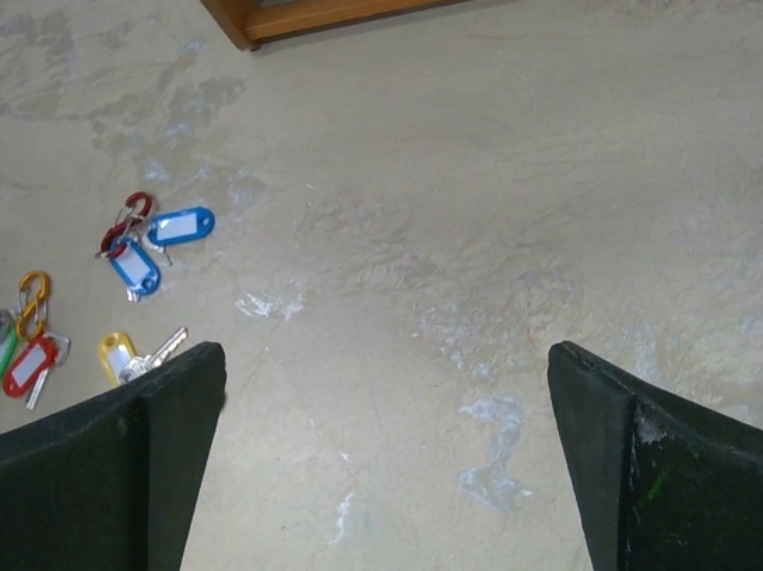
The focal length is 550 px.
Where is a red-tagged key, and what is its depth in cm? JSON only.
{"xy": [39, 355], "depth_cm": 37.3}
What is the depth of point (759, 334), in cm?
27.2
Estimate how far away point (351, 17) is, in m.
0.355
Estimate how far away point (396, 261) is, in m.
0.328
